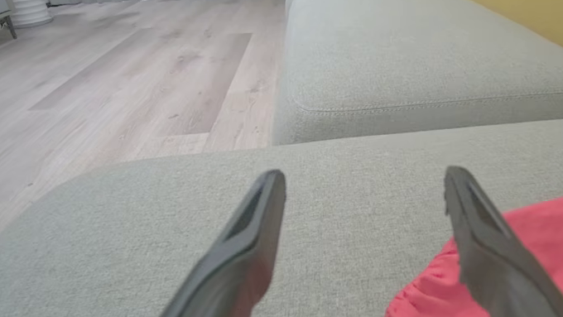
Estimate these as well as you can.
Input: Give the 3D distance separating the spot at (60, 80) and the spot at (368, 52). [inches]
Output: 65.3
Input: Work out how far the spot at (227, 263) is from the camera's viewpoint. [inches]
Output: 3.1
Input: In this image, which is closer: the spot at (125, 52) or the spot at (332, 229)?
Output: spot at (332, 229)
